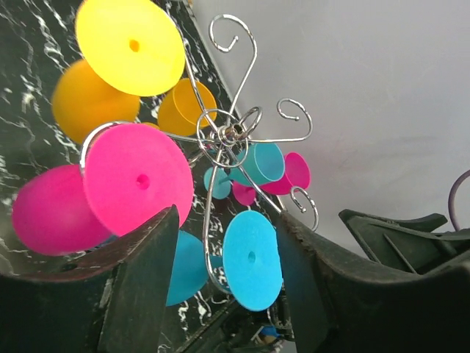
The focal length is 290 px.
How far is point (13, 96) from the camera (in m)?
0.441
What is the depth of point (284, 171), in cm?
55.9
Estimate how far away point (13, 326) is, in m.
0.043
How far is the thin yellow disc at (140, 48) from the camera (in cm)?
20.6
